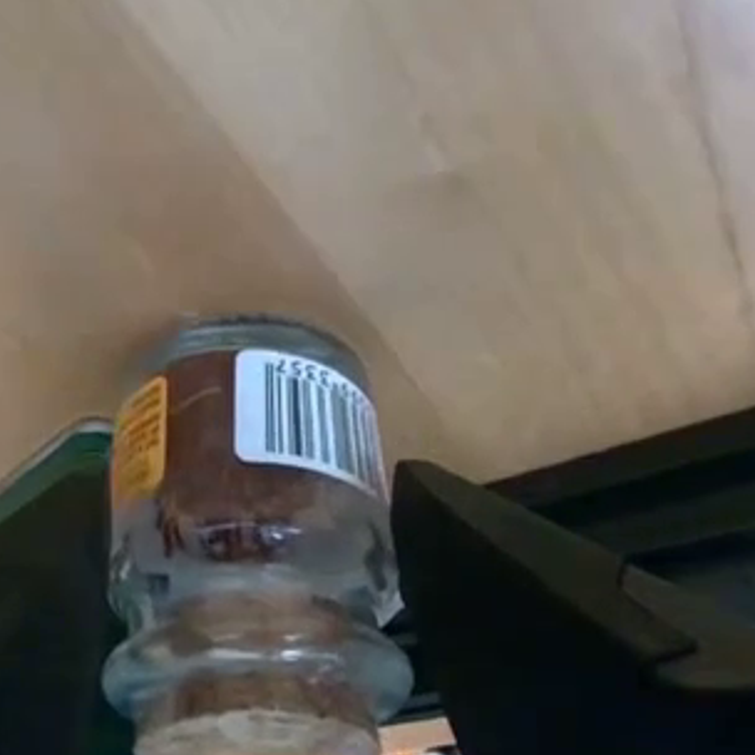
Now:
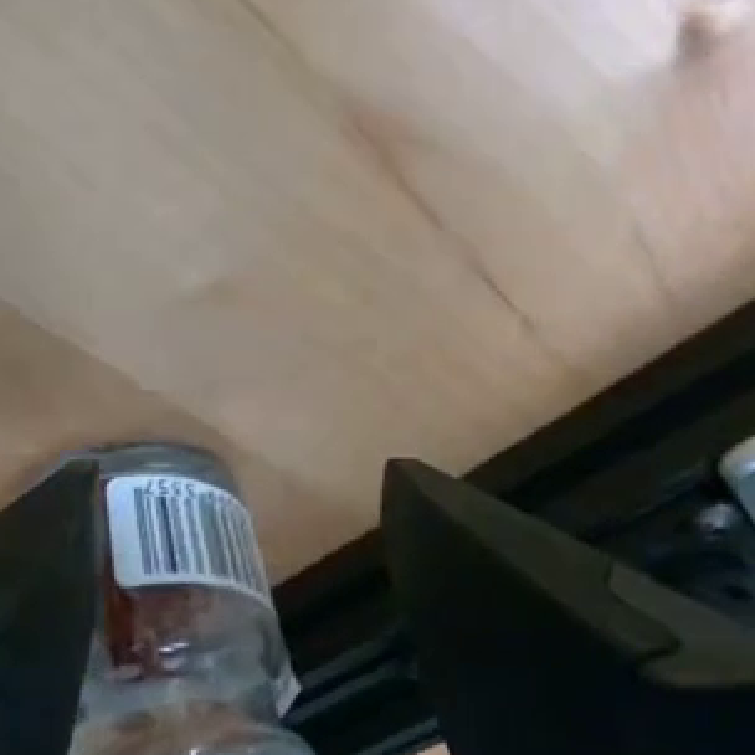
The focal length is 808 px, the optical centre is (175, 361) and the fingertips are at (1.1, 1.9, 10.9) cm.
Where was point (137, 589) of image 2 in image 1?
[254, 466]
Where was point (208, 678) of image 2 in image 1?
[309, 570]
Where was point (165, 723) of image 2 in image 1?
[259, 606]
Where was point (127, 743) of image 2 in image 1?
[217, 619]
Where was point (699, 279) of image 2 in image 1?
out of view
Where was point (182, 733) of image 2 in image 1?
[279, 618]
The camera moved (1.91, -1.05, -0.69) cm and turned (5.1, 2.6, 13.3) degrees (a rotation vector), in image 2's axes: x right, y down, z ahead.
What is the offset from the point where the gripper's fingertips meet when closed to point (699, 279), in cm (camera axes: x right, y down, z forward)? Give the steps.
Match in image 1: out of view, so can't triangulate
Depth by eye ≈ 12.7 cm
Right of the camera = (x − centre x) × depth / focal length = (699 − 175) × 12.7 / 808 = 8.2 cm
Down from the camera = (y − centre y) × depth / focal length = (279 − 361) × 12.7 / 808 = -1.3 cm
Offset = (right, down, depth) − fingertips = (8.2, -1.3, 12.7) − (1.1, 1.9, 10.9) = (7.1, -3.2, 1.8) cm
If I closed now, would that point be between the fingertips? no
